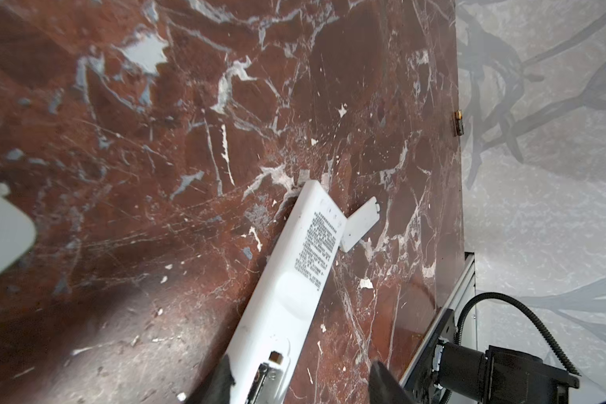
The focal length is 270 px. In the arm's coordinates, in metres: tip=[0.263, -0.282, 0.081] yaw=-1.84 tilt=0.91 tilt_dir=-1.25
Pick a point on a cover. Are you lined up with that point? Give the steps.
Cover: pixel (360, 223)
Going straight down, the gripper lands at: (197, 326)
Error right in the image ~ 0.155 m
Error up in the image ~ 0.052 m
Image right, in the arm's axes = (cos(yaw), sin(yaw)) = (cos(-1.84), sin(-1.84)) = (-0.266, -0.964)
Image up, in the arm's axes = (-sin(yaw), cos(yaw)) = (0.964, -0.266)
Move = error right * image right + error up * image up = 0.155 * (-0.266, -0.964) + 0.052 * (0.964, -0.266) = (0.009, -0.163) m
Goal = tip + move = (0.263, -0.282) + (0.009, -0.163) = (0.272, -0.445) m
Length of the move = sqrt(0.009**2 + (-0.163)**2) = 0.163 m
Lined up (within 0.02 m)? 0.163 >= 0.02, so no
